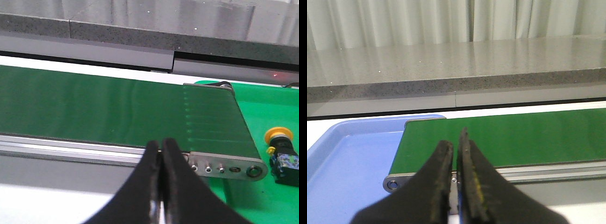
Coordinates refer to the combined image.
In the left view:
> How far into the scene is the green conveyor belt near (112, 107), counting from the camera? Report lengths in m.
Approximately 0.333 m.
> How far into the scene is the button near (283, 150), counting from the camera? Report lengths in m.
Approximately 0.353 m.
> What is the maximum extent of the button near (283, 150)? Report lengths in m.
I'd say 0.083 m.
